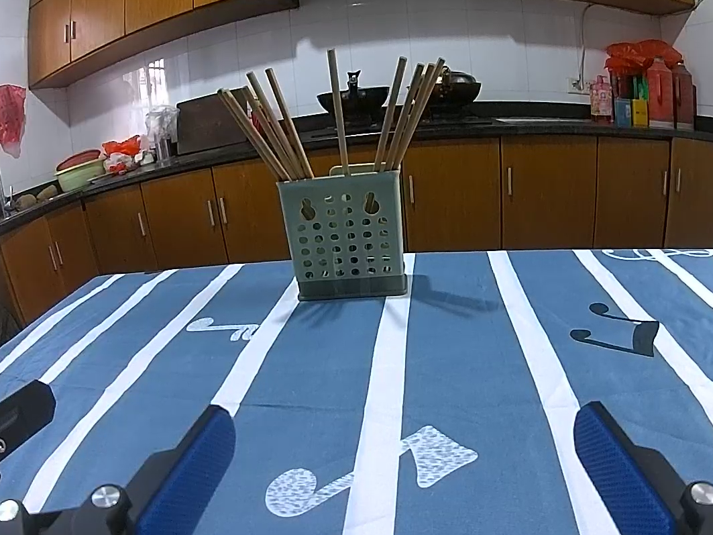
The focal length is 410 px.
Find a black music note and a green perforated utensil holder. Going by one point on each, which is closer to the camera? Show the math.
Black music note: at (643, 333), depth ≈ 35.7 cm
Green perforated utensil holder: at (341, 221), depth ≈ 43.6 cm
Comparison: 35.7 < 43.6
Closer: black music note
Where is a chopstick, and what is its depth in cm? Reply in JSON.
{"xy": [379, 158], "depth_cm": 40.1}
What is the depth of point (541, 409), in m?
0.28
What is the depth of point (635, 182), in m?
1.51
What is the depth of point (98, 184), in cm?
150.9
